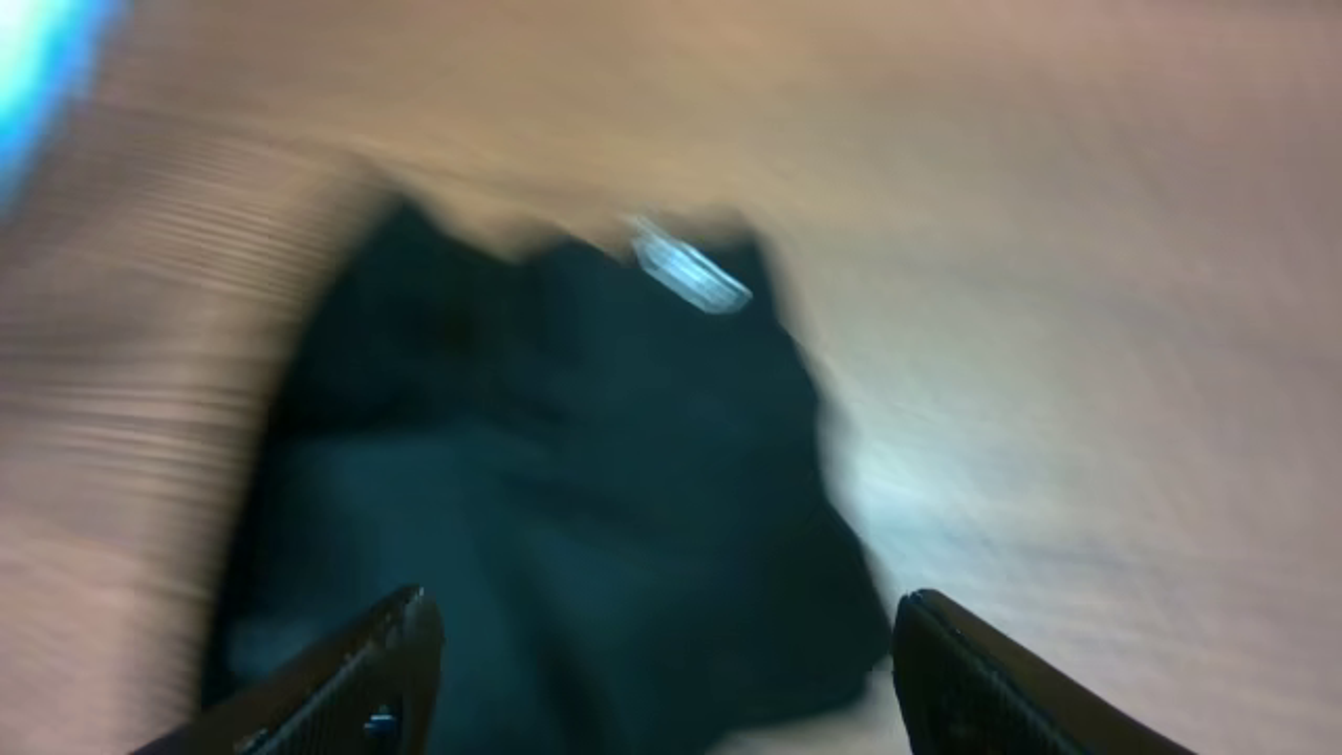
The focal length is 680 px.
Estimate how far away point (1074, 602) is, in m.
0.23
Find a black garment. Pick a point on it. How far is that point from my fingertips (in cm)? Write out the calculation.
Where the fingertips would meet: at (663, 624), depth ≈ 9.5 cm
Black garment: at (537, 449), depth ≈ 27.7 cm
Forward = object depth - fingertip depth = 27.7 - 9.5 = 18.2 cm
Right of the fingertips ≈ -5.1 cm
Down from the fingertips ≈ -0.4 cm
Straight-line distance = √(forward² + right² + down²) = √(18.2² + (-5.1)² + (-0.4)²) = 18.9 cm
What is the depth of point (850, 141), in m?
0.31
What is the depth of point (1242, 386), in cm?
24.5
